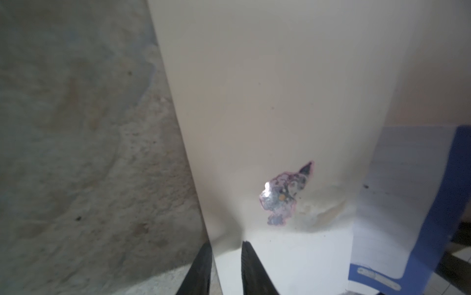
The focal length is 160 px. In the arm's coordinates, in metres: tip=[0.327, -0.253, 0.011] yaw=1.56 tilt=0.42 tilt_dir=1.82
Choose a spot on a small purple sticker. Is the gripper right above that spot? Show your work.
Small purple sticker: pixel (285, 194)
Going straight down, the gripper lands at: (222, 246)
Offset right in the picture ~ 0.038 m
Offset up in the picture ~ 0.026 m
Picture right, in the arm's axes = (cos(yaw), sin(yaw)) = (cos(1.56), sin(1.56)) = (0.011, 1.000)
Picture up, in the arm's axes = (-sin(yaw), cos(yaw)) = (-1.000, 0.011)
Move = offset right * picture right + offset up * picture up = 0.038 * (0.011, 1.000) + 0.026 * (-1.000, 0.011) = (-0.026, 0.038) m
Goal = tip + move = (0.327, -0.253) + (-0.026, 0.038) = (0.301, -0.215) m
Distance to move = sqrt((-0.026)**2 + 0.038**2) = 0.046 m
Lined up (within 0.02 m)? 0.046 >= 0.02, so no
